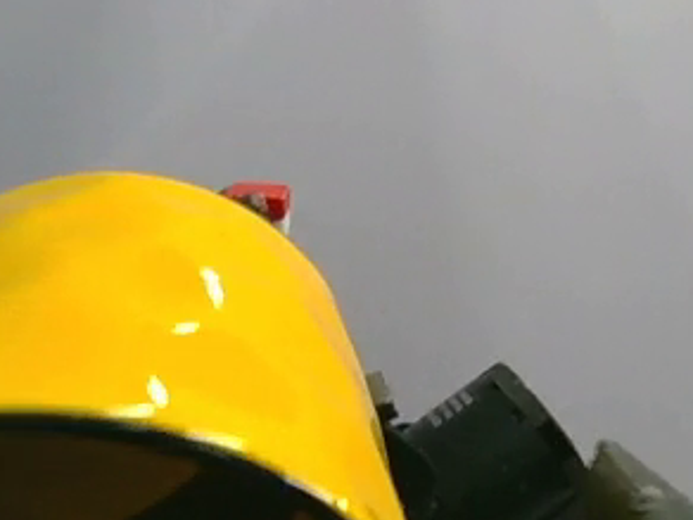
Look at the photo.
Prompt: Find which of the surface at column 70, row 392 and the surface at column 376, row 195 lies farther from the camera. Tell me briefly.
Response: The farther one is the surface at column 376, row 195.

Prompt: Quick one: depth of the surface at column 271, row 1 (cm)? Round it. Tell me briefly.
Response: Roughly 69 cm.

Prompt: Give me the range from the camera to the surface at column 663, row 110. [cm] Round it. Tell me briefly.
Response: Roughly 66 cm from the viewpoint.

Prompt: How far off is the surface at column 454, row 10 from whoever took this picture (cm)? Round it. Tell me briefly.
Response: Approximately 68 cm.

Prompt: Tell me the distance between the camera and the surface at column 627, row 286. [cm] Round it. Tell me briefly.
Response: Depth: 64 cm.

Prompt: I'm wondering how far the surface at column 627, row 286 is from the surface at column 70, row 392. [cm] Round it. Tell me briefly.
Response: About 58 cm.

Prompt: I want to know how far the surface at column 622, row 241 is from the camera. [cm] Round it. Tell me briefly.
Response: Approximately 64 cm.

